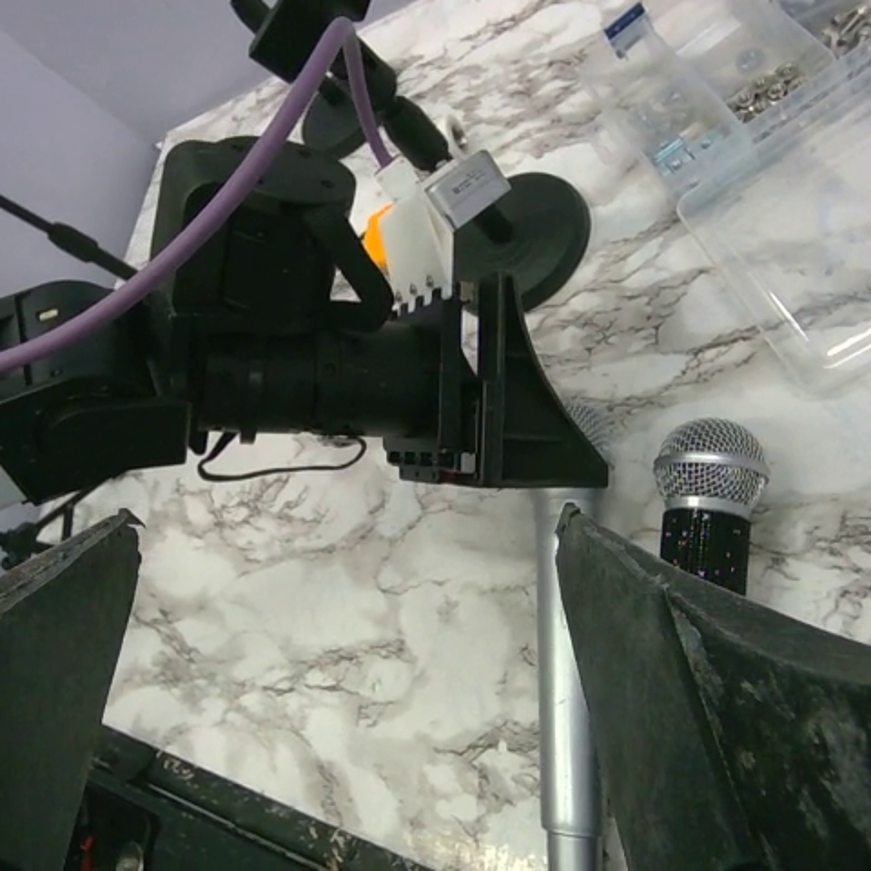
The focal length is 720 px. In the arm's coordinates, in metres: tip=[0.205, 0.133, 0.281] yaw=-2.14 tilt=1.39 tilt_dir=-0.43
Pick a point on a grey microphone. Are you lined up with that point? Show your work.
Grey microphone: at (570, 799)
Spot straight below the gripper: (705, 681)
Gap right in the image ≈ -0.064 m
Gap up in the image ≈ -0.050 m
Image right, in the arm's axes = (cos(yaw), sin(yaw)) = (cos(-2.14), sin(-2.14)) = (-0.539, -0.842)
Image up, in the arm's axes = (-sin(yaw), cos(yaw)) = (0.842, -0.539)
Move = gap right * image right + gap up * image up = -0.064 * (-0.539, -0.842) + (-0.050) * (0.842, -0.539) = (-0.008, 0.081) m
New position = tip + move = (0.205, 0.133) + (-0.008, 0.081) = (0.197, 0.214) m
Length of the move = sqrt((-0.008)^2 + 0.081^2) = 0.081 m
Lined up (within 0.02 m)? 0.081 >= 0.02, so no
